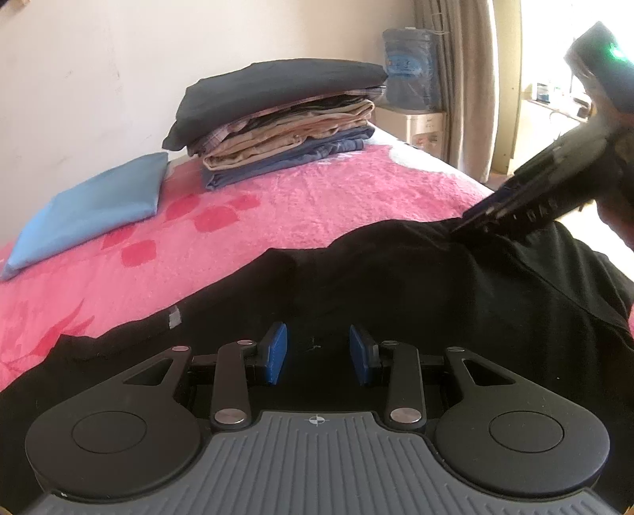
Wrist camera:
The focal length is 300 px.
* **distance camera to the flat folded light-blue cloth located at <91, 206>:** 32.2 cm
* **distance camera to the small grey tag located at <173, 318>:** 18.3 cm
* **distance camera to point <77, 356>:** 15.5 cm
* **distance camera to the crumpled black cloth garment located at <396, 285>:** 17.8 cm
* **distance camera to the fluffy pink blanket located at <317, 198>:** 28.3 cm
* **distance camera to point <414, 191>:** 27.3 cm
